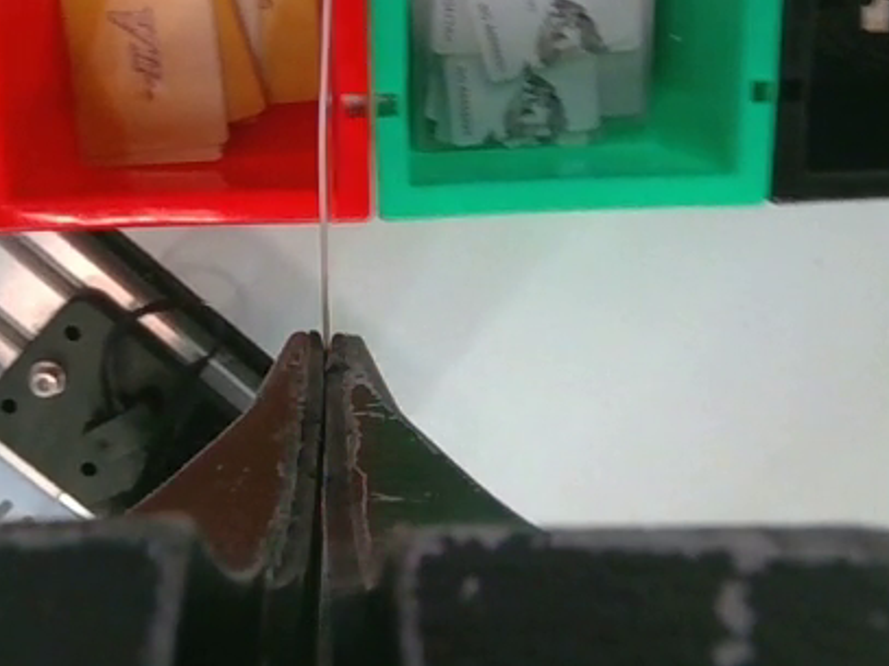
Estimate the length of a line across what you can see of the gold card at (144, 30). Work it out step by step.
Actual size ≈ 5.3 cm
Endpoints: (69, 41), (214, 21)
Size in the image = sqrt((214 - 69)^2 + (41 - 21)^2) = 146 px
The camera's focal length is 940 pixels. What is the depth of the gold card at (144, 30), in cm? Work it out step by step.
Depth = focal length * actual size / size in the image = 940 * 5.3 / 146 = 34.1 cm
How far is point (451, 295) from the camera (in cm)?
37.4
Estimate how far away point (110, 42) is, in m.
0.337
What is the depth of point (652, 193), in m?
0.284
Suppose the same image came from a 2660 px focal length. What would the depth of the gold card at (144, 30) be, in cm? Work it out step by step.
Depth = focal length * actual size / size in the image = 2660 * 5.3 / 146 = 96.6 cm
